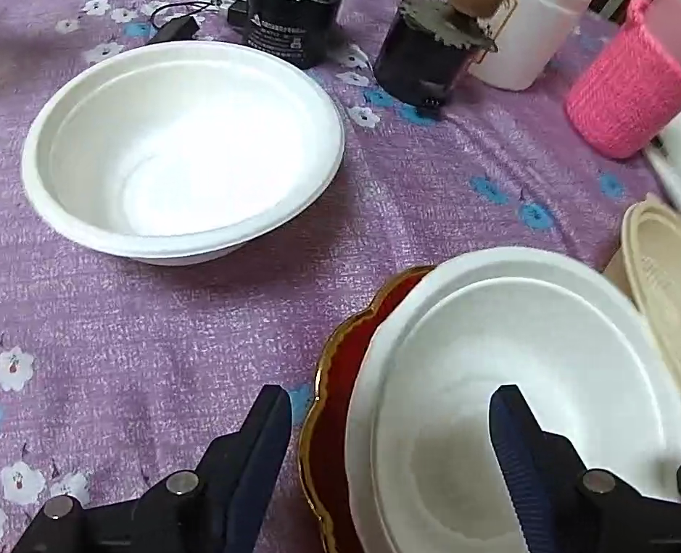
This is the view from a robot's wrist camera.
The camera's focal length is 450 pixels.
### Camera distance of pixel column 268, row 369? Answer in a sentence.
The camera is 17.3 cm from pixel column 268, row 369.

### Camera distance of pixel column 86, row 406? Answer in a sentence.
The camera is 14.9 cm from pixel column 86, row 406.

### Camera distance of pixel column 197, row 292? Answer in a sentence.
The camera is 18.0 cm from pixel column 197, row 292.

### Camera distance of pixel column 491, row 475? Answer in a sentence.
The camera is 17.1 cm from pixel column 491, row 475.

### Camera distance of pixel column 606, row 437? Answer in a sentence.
The camera is 16.5 cm from pixel column 606, row 437.

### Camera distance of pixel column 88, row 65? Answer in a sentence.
The camera is 22.3 cm from pixel column 88, row 65.

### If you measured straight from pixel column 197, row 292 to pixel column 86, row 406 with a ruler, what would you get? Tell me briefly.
~6.7 cm

